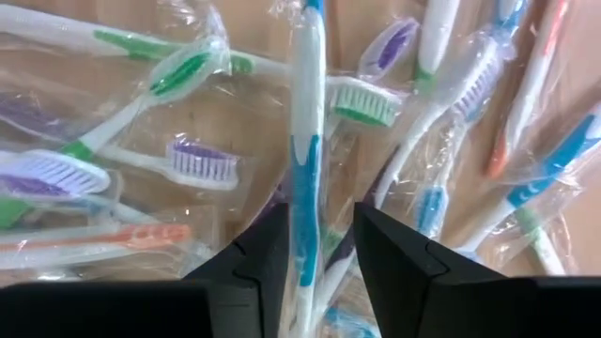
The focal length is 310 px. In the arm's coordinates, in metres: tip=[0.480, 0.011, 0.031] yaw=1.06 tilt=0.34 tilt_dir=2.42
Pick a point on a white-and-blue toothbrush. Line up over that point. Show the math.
White-and-blue toothbrush: pixel (307, 116)
Where the gripper would land: (317, 205)
Offset right in the image ≈ -0.008 m
Offset up in the image ≈ 0.037 m
Image right, in the arm's axes = (cos(yaw), sin(yaw)) = (cos(1.06), sin(1.06)) = (0.489, 0.872)
Image up, in the arm's axes = (-sin(yaw), cos(yaw)) = (-0.872, 0.489)
Move = offset right * image right + offset up * image up = -0.008 * (0.489, 0.872) + 0.037 * (-0.872, 0.489) = (-0.036, 0.011) m
Goal = tip + move = (0.480, 0.011) + (-0.036, 0.011) = (0.444, 0.022) m
Distance to move = sqrt((-0.036)^2 + 0.011^2) = 0.038 m
Lined up already (within 0.02 m)? 0.038 >= 0.02, so no
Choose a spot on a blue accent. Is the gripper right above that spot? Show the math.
Blue accent: pixel (577, 144)
Where the gripper would land: (317, 205)
Offset right in the image ≈ 0.128 m
Offset up in the image ≈ 0.029 m
Image right, in the arm's axes = (cos(yaw), sin(yaw)) = (cos(1.06), sin(1.06)) = (0.489, 0.872)
Image up, in the arm's axes = (-sin(yaw), cos(yaw)) = (-0.872, 0.489)
Move = offset right * image right + offset up * image up = 0.128 * (0.489, 0.872) + 0.029 * (-0.872, 0.489) = (0.037, 0.126) m
Goal = tip + move = (0.480, 0.011) + (0.037, 0.126) = (0.517, 0.137) m
Distance to move = sqrt(0.037^2 + 0.126^2) = 0.131 m
Lined up (within 0.02 m)? 0.131 >= 0.02, so no
